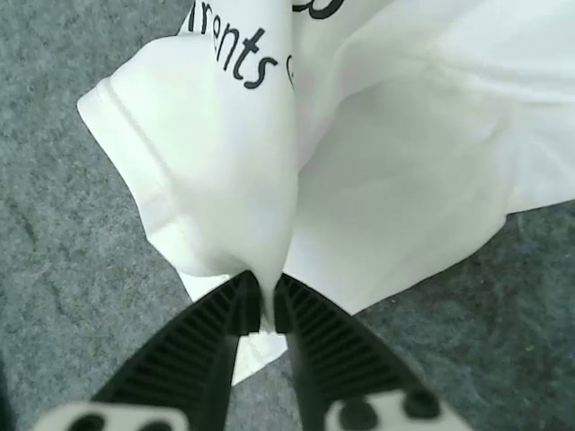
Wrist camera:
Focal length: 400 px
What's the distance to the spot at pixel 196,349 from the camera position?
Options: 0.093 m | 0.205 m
0.093 m
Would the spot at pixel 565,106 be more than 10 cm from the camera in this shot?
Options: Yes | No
Yes
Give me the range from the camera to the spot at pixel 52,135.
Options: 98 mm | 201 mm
201 mm
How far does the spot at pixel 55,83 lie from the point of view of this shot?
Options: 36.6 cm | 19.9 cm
19.9 cm
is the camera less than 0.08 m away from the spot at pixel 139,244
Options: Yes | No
No
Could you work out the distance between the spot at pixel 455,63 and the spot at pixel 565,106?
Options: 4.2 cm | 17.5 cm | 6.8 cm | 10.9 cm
4.2 cm
